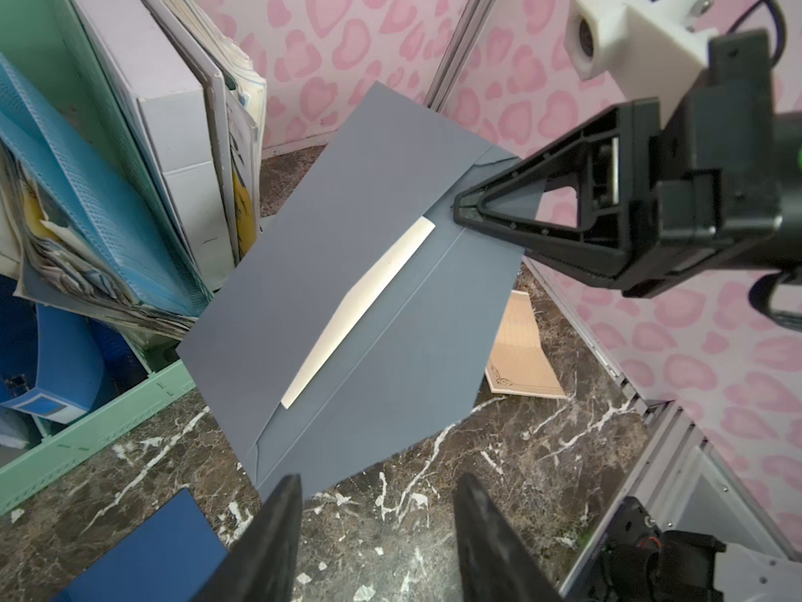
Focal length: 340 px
<question>Relative to the gripper, how far over to the left or right is the letter paper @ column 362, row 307 in millimetres?</question>
<answer>Left: 9 mm</answer>
<question>How much should the hand move in the plane perpendicular to the gripper's axis to point right at the grey envelope in millimetres?</question>
<answer>Left: 48 mm, up: 21 mm</answer>
<question>what is distance of the grey envelope to the camera
Report lengths in millimetres.</question>
<answer>About 205 mm</answer>
<question>How far vertically does the letter paper sit from the gripper's forward line, in the gripper's own frame in millimetres?</question>
<answer>Up: 2 mm</answer>
<question>How far is it, along the gripper's heading, from the fingertips to the letter paper in millimetres?</question>
<answer>About 99 mm</answer>
